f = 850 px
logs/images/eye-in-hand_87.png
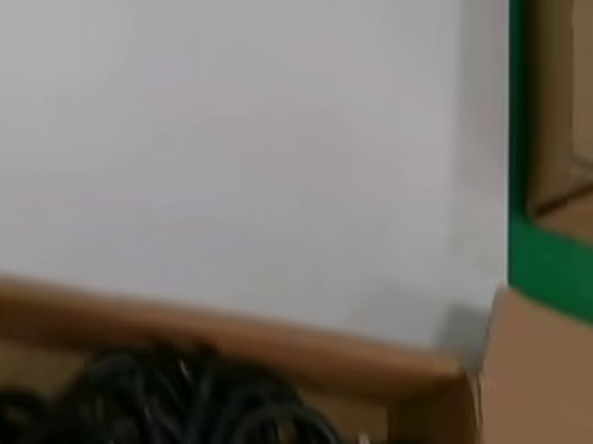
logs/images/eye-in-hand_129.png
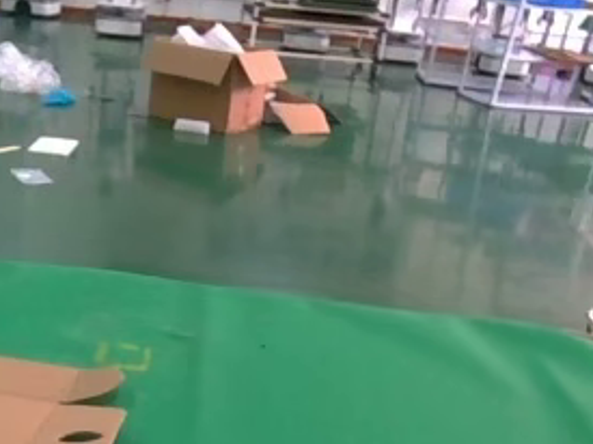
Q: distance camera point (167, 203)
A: 328.6cm.
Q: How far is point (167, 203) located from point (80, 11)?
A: 290.1cm.
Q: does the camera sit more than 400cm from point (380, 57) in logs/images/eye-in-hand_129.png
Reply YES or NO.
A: YES.
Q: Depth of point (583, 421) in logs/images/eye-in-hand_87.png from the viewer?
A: 36.5cm.
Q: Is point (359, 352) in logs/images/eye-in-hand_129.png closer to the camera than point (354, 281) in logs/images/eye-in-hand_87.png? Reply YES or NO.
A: NO.
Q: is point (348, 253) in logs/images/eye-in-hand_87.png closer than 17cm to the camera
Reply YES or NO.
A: NO.
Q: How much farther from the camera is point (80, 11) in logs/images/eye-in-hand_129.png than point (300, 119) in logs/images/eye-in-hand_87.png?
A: 528.2cm.
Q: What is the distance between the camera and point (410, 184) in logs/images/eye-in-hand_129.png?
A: 385.2cm.
